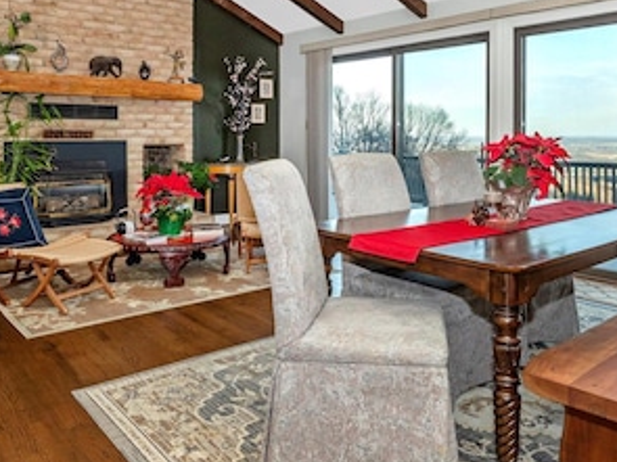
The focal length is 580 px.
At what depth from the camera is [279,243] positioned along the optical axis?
189 cm

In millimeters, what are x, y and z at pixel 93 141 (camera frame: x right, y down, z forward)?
(-2125, -930, 5838)

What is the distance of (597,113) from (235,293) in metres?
3.16

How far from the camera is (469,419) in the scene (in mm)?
2412

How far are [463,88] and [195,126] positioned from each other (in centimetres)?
325

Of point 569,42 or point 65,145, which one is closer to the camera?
point 569,42

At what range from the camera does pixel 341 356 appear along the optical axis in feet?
6.01

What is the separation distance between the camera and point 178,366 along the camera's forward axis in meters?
2.97

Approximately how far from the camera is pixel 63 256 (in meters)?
3.91

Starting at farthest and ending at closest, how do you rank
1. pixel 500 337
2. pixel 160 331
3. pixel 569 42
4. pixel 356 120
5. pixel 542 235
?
1. pixel 356 120
2. pixel 569 42
3. pixel 160 331
4. pixel 542 235
5. pixel 500 337

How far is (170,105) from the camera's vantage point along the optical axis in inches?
246

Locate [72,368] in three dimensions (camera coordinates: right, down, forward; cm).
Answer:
(-112, 63, 297)

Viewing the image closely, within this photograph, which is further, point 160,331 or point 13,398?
point 160,331

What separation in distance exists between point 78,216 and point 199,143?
178 centimetres

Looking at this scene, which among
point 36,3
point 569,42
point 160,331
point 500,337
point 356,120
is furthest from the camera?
point 356,120

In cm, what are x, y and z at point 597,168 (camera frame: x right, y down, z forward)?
(238, -53, 463)

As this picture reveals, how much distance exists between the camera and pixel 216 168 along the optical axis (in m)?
6.78

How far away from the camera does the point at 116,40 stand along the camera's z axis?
19.4ft

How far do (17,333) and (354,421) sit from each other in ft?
7.81

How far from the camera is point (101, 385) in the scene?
9.11 ft

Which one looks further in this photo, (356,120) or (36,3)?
(356,120)

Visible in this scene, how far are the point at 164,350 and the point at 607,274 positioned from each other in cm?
338

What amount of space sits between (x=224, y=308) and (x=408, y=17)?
3508 mm
